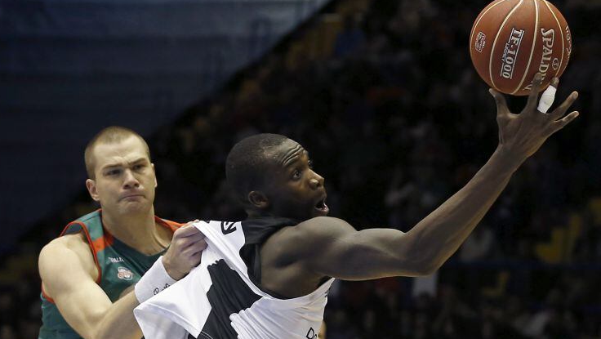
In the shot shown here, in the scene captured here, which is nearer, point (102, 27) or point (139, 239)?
point (139, 239)

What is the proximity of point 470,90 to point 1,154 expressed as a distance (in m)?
6.92

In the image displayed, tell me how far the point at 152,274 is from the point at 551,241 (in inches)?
613

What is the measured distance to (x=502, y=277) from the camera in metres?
20.9

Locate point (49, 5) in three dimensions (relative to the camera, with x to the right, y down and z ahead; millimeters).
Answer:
(-3591, -2347, 26288)

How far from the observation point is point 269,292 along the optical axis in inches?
254

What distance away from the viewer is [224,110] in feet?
99.2

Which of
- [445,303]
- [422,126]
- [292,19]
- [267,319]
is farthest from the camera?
[292,19]

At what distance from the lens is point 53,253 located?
844 cm

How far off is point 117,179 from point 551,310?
1153 cm

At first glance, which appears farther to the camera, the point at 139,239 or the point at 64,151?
the point at 64,151

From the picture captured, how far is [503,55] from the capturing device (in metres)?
6.82

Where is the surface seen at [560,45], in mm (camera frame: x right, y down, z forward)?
(952, -454, 6723)

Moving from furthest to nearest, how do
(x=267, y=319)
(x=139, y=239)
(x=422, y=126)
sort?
(x=422, y=126), (x=139, y=239), (x=267, y=319)

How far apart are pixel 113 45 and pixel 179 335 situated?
806 inches

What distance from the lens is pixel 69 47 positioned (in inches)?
1051

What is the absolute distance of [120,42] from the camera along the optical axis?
27333mm

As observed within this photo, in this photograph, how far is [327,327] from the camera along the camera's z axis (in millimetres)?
20247

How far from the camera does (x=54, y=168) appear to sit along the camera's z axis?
1069 inches

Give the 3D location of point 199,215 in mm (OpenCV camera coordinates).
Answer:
(-1456, 660, 26532)

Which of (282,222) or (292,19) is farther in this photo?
(292,19)

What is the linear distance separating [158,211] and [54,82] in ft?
8.11

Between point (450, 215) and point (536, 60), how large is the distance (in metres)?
1.18
